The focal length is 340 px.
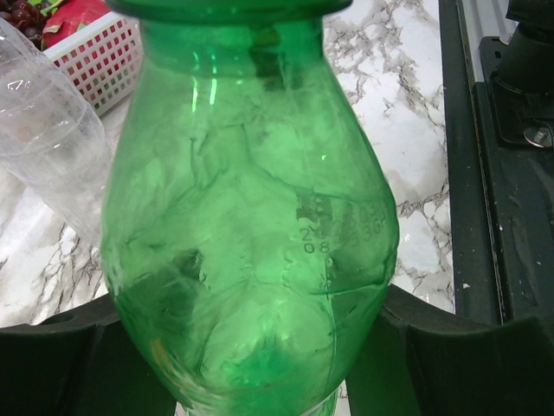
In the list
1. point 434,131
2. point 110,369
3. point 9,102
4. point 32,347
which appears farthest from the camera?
point 434,131

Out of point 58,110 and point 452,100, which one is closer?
point 58,110

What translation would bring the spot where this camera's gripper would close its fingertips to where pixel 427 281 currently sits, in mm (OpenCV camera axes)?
(119, 34, 108)

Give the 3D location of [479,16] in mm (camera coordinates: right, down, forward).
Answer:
(286, -281, 481)

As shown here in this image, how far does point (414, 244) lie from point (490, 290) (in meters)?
0.06

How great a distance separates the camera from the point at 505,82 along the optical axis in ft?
1.21

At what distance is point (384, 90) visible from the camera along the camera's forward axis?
39.7 cm

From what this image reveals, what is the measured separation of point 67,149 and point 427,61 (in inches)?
16.33

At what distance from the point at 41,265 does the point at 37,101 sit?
172 millimetres

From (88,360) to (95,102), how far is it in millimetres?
396

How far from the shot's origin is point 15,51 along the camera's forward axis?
6.76 inches

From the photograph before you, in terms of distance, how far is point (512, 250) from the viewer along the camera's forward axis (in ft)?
0.88

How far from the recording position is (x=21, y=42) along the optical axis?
0.17 metres

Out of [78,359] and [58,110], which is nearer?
[78,359]

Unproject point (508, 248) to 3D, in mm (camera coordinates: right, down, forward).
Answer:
(184, 29, 270)

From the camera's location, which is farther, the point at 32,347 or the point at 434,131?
the point at 434,131

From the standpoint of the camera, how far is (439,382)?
0.183 feet

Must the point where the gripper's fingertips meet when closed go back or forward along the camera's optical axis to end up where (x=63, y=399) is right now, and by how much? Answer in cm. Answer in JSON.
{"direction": "back", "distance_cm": 8.9}

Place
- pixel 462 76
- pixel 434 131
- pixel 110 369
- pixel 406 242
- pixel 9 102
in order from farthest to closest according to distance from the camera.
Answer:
pixel 462 76 > pixel 434 131 > pixel 406 242 > pixel 9 102 > pixel 110 369

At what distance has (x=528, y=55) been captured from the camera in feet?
1.10

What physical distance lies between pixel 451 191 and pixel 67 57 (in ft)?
1.26

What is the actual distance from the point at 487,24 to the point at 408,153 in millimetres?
289

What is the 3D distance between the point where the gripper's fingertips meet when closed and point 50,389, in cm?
9.8

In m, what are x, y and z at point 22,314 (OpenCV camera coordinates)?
(-0.205, 0.081, 0.268)

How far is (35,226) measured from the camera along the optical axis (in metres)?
0.32

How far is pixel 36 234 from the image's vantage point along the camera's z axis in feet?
1.03

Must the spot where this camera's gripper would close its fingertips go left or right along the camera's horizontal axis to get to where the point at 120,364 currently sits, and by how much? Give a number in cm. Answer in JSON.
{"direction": "left", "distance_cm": 3.0}
